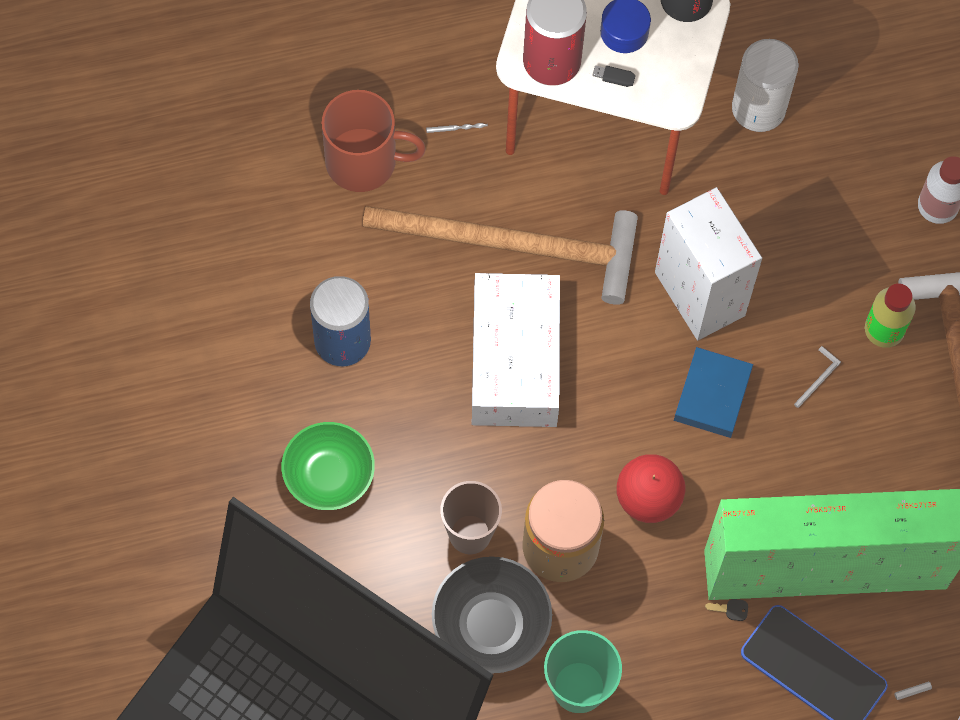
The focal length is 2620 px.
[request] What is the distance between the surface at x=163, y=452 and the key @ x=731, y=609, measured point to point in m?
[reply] 0.67 m
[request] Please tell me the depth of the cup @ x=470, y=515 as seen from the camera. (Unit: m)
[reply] 2.99 m
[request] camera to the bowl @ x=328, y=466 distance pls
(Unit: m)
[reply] 3.01 m
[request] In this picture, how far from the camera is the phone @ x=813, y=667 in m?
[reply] 2.93 m
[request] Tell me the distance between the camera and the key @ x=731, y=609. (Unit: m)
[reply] 2.95 m
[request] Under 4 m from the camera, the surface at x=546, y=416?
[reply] yes
